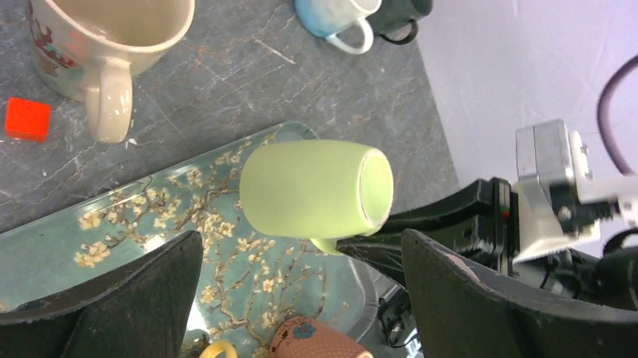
State whether the blossom-patterned tray at <269, 279> appears to the left or right of the gripper in the photo. Answer in JSON.
Answer: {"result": "left"}
Would moving right or moving left take the gripper toward the coral-pink mug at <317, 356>? Answer in JSON.
Answer: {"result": "right"}
The blossom-patterned tray at <269, 279> doesn't move. Which way, right or left, does the handle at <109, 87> need to travel in the image to reach it? Answer in JSON.
Answer: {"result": "right"}
With respect to the coral-pink mug, does the blossom-patterned tray at <269, 279> appear down or up in the frame? Answer in JSON.
Answer: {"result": "up"}
In the wrist camera image, which vertical direction is the blossom-patterned tray at <269, 279> from the handle? Reply with down or up. Answer in JSON.
Answer: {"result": "down"}
